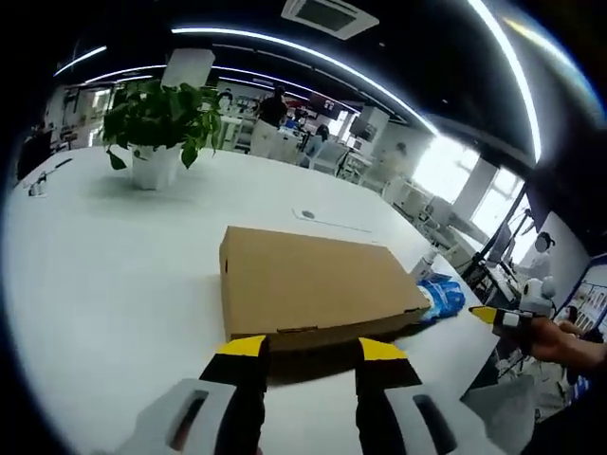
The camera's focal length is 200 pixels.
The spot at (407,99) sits 3.2m from the camera.
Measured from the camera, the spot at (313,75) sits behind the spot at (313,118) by 1.0m.
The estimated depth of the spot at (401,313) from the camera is 0.2m.
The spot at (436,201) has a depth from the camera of 3.1m.
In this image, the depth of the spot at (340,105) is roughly 2.6m.
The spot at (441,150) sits 3.8m from the camera.
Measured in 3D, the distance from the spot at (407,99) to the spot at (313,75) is 2.4m.
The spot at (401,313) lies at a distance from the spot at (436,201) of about 3.7m.
